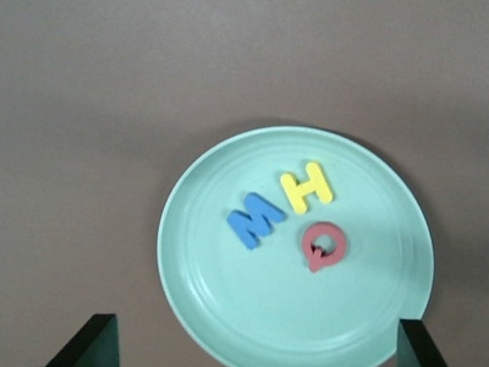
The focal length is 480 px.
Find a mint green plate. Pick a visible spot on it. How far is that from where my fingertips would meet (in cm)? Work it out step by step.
Where the fingertips would meet: at (258, 342), depth ≈ 16.4 cm
Mint green plate: at (283, 323), depth ≈ 37.2 cm
Ahead = object depth − fingertip depth = 37.2 − 16.4 = 20.8 cm
Right of the fingertips ≈ 0.6 cm
Down from the fingertips ≈ 6.4 cm
Straight-line distance = √(ahead² + right² + down²) = √(20.8² + 0.6² + 6.4²) = 21.8 cm
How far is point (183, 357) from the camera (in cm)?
40.1
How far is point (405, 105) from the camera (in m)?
0.329
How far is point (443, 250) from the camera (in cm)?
34.8
